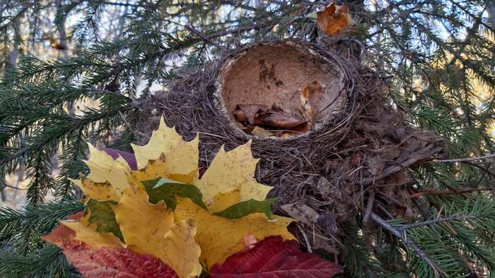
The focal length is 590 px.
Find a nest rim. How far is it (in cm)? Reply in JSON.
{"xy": [300, 48], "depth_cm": 40.6}
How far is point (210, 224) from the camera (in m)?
0.249
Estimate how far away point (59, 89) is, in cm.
39.9
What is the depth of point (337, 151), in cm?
34.6
